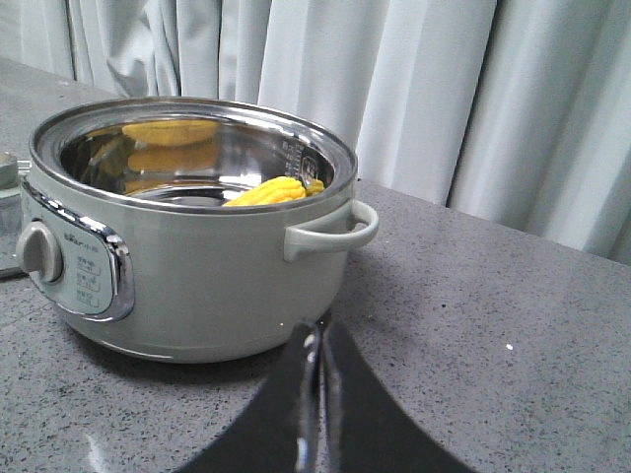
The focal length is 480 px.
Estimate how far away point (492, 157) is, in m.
0.612
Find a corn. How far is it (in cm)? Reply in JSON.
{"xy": [275, 191], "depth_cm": 41.3}
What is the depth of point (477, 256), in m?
0.552
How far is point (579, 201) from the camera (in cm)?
59.3
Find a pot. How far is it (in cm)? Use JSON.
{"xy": [188, 246], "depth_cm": 28.5}
